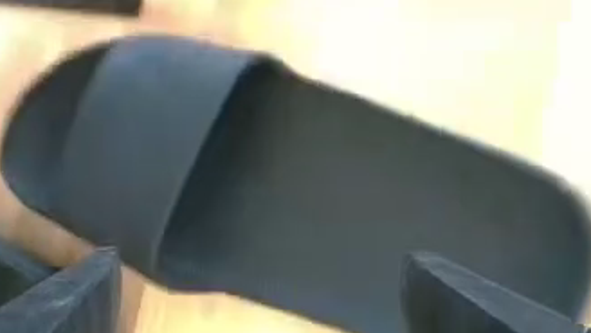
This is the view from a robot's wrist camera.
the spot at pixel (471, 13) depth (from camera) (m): 0.240
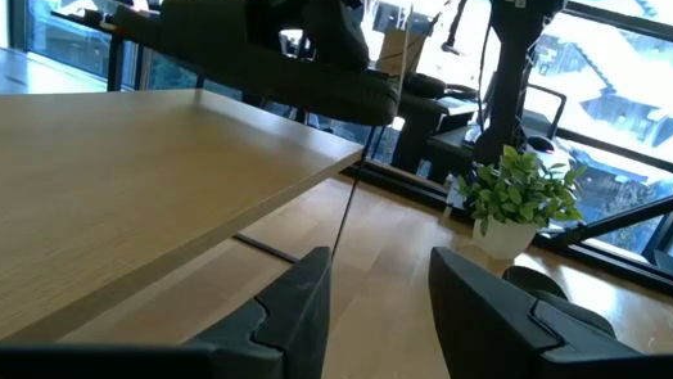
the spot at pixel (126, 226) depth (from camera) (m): 0.177
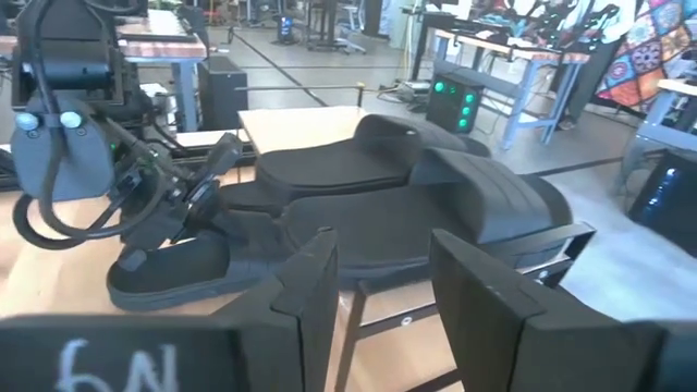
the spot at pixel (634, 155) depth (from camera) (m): 2.930
